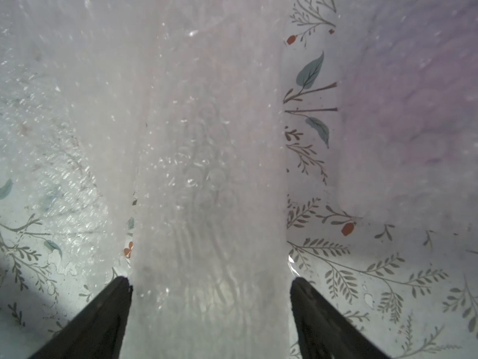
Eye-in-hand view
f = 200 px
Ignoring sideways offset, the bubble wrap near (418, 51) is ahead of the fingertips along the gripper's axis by 12.4cm.
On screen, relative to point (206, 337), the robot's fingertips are higher.
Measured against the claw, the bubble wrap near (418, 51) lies right.
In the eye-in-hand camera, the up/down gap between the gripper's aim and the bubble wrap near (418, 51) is 9.9cm up.
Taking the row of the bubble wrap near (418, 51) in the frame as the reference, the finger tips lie below it.
